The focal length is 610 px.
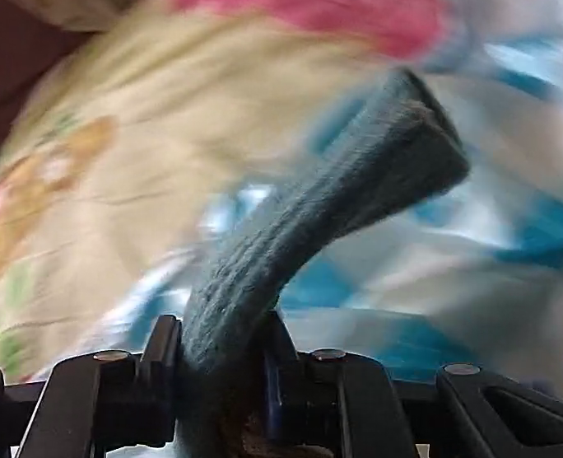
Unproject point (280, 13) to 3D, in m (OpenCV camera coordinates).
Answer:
(0.001, -0.227, 0.623)

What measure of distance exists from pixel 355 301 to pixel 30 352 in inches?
13.56

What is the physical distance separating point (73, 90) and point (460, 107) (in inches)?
32.53

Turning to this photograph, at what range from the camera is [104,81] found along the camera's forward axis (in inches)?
36.92

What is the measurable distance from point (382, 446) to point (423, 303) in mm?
247

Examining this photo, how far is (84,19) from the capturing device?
1.74 m

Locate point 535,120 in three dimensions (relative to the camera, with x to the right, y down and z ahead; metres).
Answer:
(0.148, -0.060, 0.331)

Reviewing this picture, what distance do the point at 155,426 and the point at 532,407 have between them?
0.06m

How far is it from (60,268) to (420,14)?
0.44 m

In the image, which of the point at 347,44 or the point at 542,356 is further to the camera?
the point at 347,44

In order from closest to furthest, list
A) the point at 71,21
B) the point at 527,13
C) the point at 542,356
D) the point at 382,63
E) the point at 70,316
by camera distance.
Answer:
the point at 542,356 < the point at 527,13 < the point at 382,63 < the point at 70,316 < the point at 71,21

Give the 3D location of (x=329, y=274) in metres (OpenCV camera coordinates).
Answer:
(0.029, 0.028, 0.372)

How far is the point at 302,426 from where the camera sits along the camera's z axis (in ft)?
0.30

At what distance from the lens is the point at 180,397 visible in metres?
0.10

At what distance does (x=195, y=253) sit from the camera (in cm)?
47.8

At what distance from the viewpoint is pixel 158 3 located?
0.99 metres

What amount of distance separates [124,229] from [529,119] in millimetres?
395

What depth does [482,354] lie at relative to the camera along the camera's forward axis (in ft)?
0.91

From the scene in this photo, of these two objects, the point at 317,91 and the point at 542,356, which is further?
the point at 317,91

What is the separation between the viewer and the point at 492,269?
29.5 centimetres

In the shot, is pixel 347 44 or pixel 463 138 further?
pixel 347 44

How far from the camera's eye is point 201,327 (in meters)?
0.10

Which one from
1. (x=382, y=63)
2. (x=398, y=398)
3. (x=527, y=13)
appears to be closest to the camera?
(x=398, y=398)
